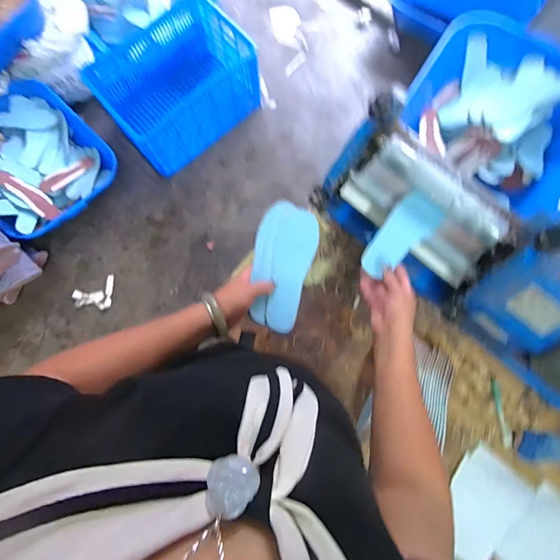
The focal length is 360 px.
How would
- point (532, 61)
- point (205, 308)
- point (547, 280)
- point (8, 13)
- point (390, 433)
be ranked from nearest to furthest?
point (390, 433)
point (205, 308)
point (547, 280)
point (532, 61)
point (8, 13)

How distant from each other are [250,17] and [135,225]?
119.4 centimetres

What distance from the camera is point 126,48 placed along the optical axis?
56.68 inches

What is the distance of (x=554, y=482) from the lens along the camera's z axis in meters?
0.736

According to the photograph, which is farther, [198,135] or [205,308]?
[198,135]

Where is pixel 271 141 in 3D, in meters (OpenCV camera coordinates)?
(-0.037, -0.632, 1.619)

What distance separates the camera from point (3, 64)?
137.6cm

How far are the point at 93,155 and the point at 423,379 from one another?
4.927 feet

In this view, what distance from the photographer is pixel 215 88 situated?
1.431 m

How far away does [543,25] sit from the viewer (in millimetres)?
1183

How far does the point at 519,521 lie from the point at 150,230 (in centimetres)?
146.7

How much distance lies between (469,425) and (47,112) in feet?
6.026

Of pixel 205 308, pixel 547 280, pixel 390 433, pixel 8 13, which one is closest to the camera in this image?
pixel 390 433

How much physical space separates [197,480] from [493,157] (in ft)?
3.744

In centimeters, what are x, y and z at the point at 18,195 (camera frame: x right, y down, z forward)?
(-100.1, -32.3, 137.5)

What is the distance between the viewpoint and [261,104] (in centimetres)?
164.5

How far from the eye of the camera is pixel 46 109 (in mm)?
1479

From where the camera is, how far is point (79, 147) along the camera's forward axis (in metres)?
1.546

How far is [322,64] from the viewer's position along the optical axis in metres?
1.853

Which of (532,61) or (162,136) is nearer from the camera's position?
(532,61)

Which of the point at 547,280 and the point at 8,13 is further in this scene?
the point at 8,13

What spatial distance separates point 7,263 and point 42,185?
331mm

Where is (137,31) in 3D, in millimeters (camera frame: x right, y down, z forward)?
(-571, -1000, 1421)
